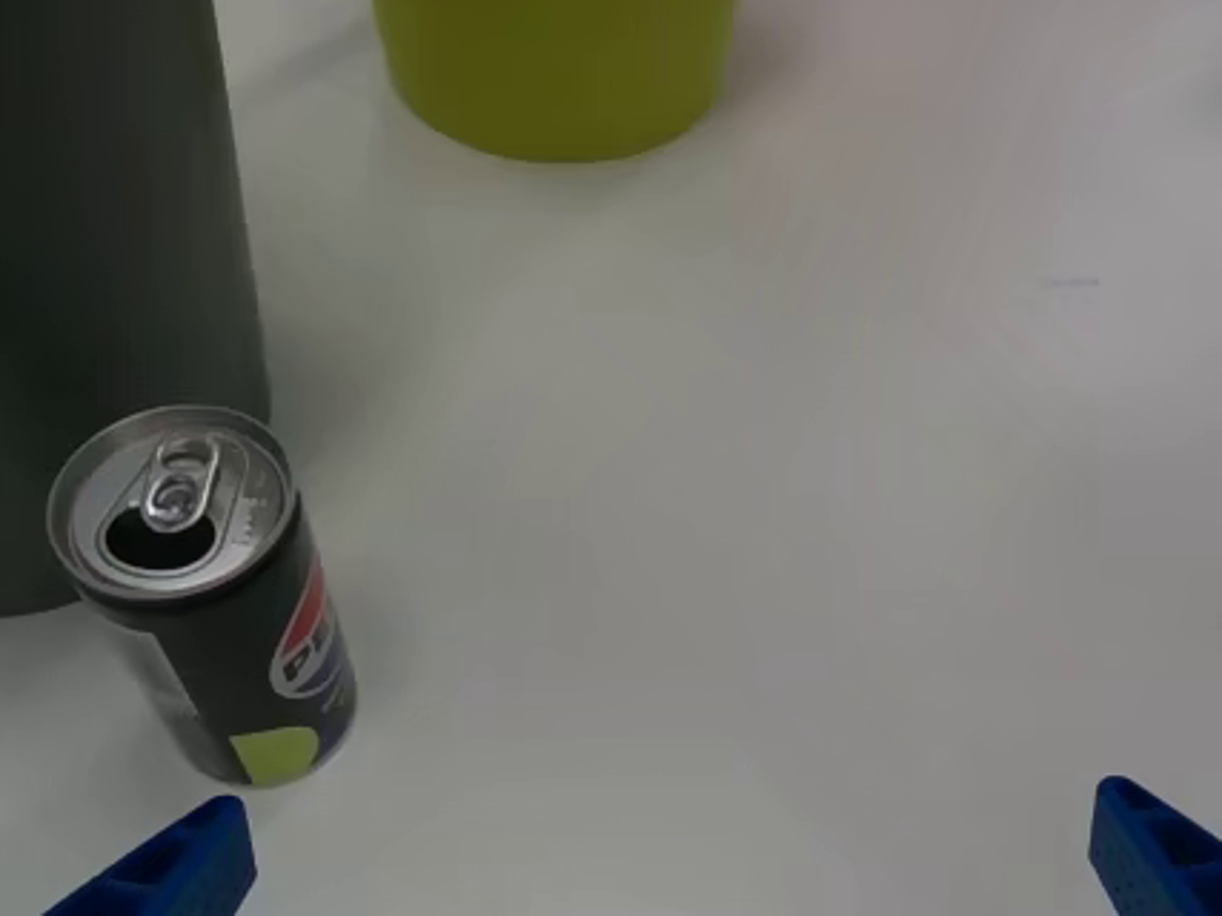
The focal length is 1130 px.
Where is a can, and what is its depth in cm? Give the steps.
Location: (207, 559)
Opposite edges: (117, 632), (319, 560)
Size in pixels = √((319 - 117)² + (632 - 560)²) = 214 px
Physical size ≈ 4.6 cm
Distance from the camera = focal length · physical size / size in pixels = 1130 · 4.6 / 214 = 24.3 cm
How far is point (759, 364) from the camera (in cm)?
43.3
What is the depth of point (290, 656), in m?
0.276
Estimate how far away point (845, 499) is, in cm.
39.9
